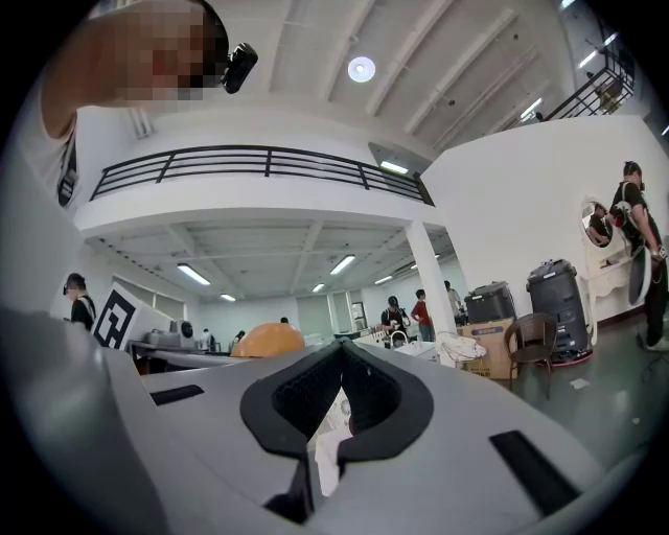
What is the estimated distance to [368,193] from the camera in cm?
195.1

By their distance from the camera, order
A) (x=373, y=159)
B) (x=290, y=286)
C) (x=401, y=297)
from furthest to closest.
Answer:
(x=401, y=297) → (x=290, y=286) → (x=373, y=159)

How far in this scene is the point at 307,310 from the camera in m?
5.19

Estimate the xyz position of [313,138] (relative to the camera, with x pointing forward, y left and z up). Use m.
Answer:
(2.414, 0.481, 2.335)

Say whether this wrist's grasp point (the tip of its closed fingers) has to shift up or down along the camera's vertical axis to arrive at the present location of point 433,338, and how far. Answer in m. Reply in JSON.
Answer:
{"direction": "down", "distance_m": 1.492}

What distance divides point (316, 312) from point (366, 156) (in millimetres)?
4748

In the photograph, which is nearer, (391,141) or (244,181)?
(244,181)

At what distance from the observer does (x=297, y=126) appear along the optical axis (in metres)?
2.39

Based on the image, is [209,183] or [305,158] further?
[305,158]

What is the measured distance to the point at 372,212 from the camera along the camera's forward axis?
6.073ft

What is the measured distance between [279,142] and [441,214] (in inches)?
119.74

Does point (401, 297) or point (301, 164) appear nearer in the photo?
point (301, 164)

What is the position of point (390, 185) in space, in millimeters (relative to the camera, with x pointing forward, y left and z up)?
(2471, -876, 1379)

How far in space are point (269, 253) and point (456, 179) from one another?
334.9 cm

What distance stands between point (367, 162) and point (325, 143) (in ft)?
2.84

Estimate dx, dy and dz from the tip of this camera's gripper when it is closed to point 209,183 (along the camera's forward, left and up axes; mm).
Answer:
(1115, 1302, 886)

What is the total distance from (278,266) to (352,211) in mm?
2297

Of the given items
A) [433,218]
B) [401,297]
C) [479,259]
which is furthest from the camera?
[401,297]

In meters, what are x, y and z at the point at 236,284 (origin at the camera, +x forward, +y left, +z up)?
(3.893, 2.824, -0.524)

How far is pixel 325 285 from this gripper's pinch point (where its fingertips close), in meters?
4.97

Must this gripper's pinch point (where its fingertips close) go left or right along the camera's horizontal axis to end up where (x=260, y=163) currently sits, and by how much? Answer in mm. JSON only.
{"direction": "left", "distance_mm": 998}

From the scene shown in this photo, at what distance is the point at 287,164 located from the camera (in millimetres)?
1841

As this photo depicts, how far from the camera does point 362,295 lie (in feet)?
17.20

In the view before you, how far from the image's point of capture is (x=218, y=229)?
1775 millimetres

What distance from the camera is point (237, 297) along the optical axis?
460.1 centimetres

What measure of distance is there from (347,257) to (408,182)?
2.18 meters

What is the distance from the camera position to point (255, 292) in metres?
4.80
